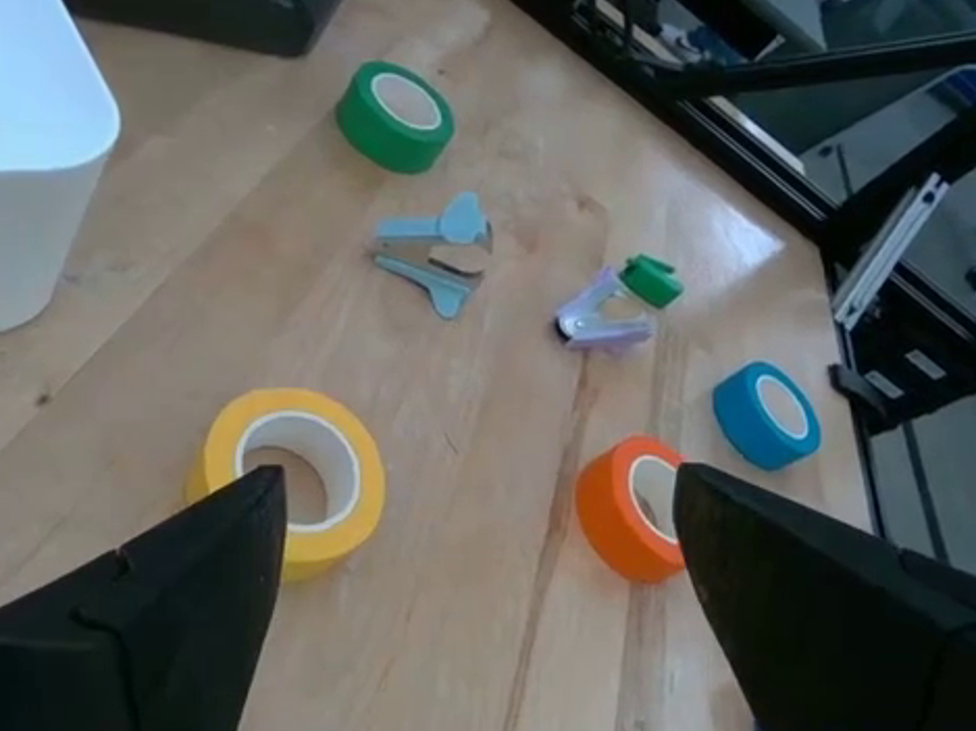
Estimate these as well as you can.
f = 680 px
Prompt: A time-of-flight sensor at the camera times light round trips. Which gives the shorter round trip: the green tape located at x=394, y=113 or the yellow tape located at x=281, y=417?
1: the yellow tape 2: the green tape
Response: 1: the yellow tape

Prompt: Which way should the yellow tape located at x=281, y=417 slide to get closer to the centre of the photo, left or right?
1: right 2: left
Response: 1: right

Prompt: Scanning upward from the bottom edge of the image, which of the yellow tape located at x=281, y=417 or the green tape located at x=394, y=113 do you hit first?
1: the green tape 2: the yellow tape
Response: 2: the yellow tape

